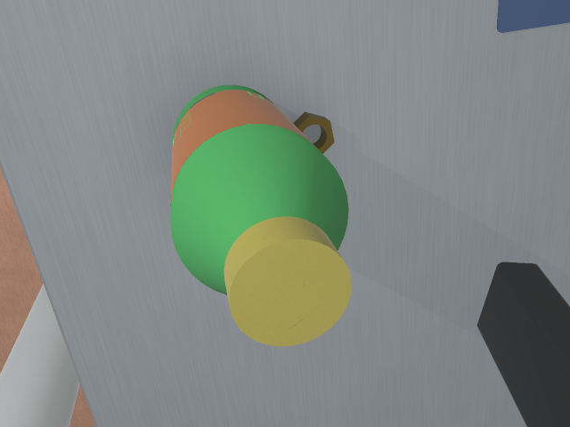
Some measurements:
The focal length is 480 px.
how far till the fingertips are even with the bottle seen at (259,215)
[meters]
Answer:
0.032 meters.
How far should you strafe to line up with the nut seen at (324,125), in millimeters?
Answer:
29 millimeters to the right.
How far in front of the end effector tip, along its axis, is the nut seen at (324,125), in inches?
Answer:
5.9 inches.
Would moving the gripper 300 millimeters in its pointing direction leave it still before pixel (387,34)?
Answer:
No.
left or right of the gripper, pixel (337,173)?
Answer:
Right.
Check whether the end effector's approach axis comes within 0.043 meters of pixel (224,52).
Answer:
Yes.
